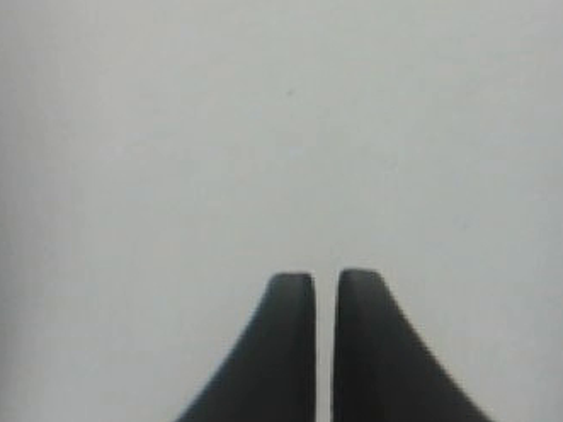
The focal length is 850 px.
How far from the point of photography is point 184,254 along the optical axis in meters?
0.278

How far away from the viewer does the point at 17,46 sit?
1.068 feet

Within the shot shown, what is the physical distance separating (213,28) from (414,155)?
88mm

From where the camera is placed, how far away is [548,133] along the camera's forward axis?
8.95 inches

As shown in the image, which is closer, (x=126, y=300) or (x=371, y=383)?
(x=371, y=383)

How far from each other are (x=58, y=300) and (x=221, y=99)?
89 millimetres

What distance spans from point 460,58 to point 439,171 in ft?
0.111

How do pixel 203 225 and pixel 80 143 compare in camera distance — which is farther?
pixel 80 143

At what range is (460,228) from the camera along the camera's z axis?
0.235 metres

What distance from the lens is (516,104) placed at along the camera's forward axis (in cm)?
23.3

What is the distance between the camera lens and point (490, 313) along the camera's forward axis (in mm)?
228

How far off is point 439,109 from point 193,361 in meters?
0.108

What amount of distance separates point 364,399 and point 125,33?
0.240 m

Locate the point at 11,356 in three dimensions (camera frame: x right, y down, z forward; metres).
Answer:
(-0.093, 0.049, 0.306)

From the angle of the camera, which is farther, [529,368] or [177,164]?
[177,164]

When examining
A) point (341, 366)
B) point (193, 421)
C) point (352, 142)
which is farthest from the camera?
point (352, 142)

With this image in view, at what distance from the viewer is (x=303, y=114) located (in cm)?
26.5

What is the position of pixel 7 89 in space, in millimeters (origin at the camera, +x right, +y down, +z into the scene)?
(-104, -46, 326)

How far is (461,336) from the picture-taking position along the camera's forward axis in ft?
0.757

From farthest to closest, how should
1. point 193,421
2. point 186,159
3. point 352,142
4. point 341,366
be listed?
point 186,159 > point 352,142 > point 341,366 > point 193,421

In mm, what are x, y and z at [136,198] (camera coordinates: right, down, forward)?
(-49, -5, 291)

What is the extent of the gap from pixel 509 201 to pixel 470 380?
1.89 inches

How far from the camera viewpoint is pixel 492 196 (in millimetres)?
232
